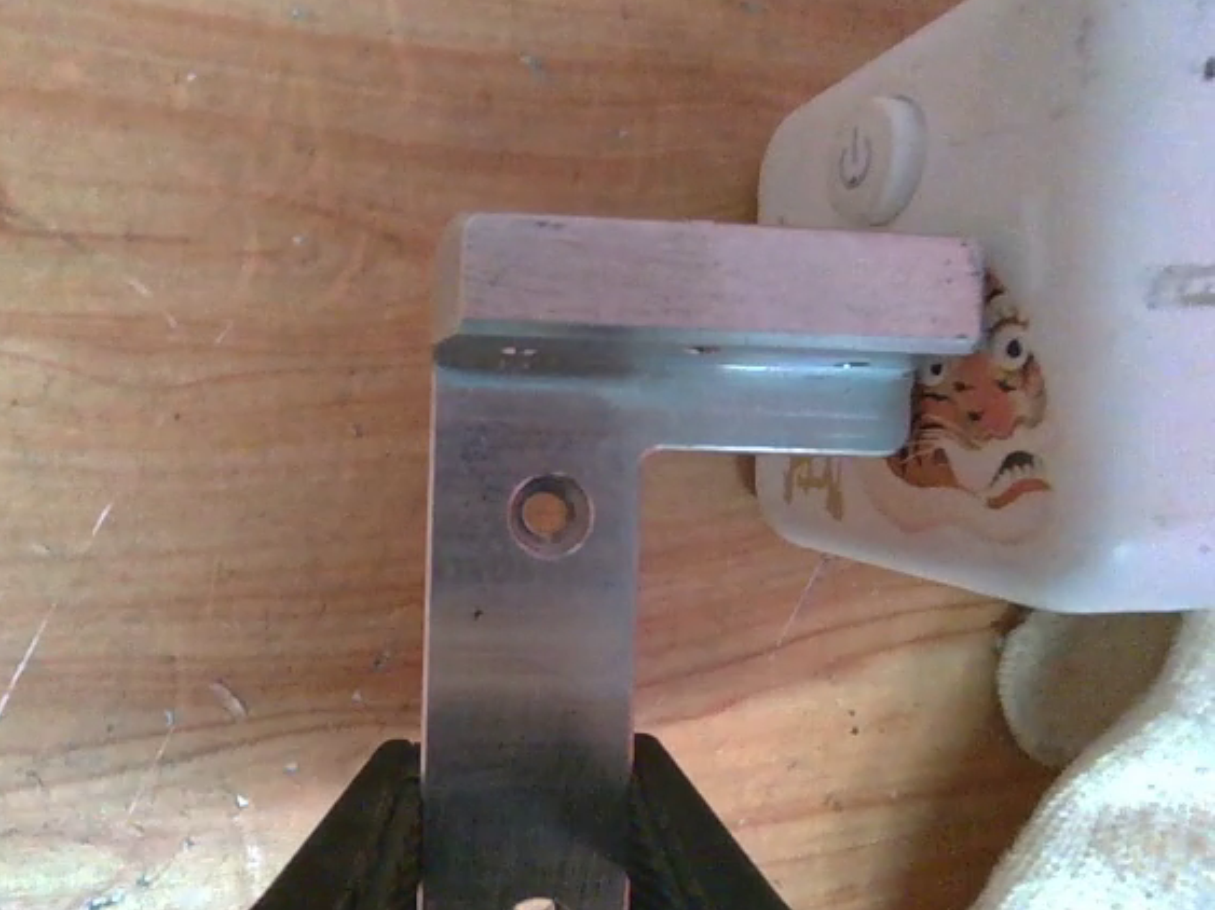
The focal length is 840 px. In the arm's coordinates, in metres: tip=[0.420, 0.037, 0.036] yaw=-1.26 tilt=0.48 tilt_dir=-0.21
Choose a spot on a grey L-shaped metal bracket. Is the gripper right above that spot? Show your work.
Grey L-shaped metal bracket: at (547, 622)
Spot straight below the gripper: (525, 776)
Gap right in the picture ~ -0.002 m
Gap up in the picture ~ 0.021 m
Picture right, in the arm's axes = (cos(yaw), sin(yaw)) = (cos(-1.26), sin(-1.26)) = (0.306, -0.952)
Picture up, in the arm's axes = (-sin(yaw), cos(yaw)) = (0.952, 0.306)
Move = gap right * picture right + gap up * picture up = -0.002 * (0.306, -0.952) + 0.021 * (0.952, 0.306) = (0.019, 0.008) m
Goal = tip + move = (0.420, 0.037) + (0.019, 0.008) = (0.439, 0.045) m
Distance to move = sqrt(0.019**2 + 0.008**2) = 0.021 m
Lined up (within 0.02 m)? 0.021 >= 0.02, so no
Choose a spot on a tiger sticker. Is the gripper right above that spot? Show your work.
Tiger sticker: at (991, 400)
Spot straight below the gripper: (525, 776)
Gap right in the picture ~ 0.034 m
Gap up in the picture ~ 0.041 m
Picture right, in the arm's axes = (cos(yaw), sin(yaw)) = (cos(-1.26), sin(-1.26)) = (0.306, -0.952)
Picture up, in the arm's axes = (-sin(yaw), cos(yaw)) = (0.952, 0.306)
Move = gap right * picture right + gap up * picture up = 0.034 * (0.306, -0.952) + 0.041 * (0.952, 0.306) = (0.049, -0.020) m
Goal = tip + move = (0.420, 0.037) + (0.049, -0.020) = (0.469, 0.017) m
Distance to move = sqrt(0.049**2 + (-0.020)**2) = 0.053 m
Lined up (within 0.02 m)? 0.053 >= 0.02, so no
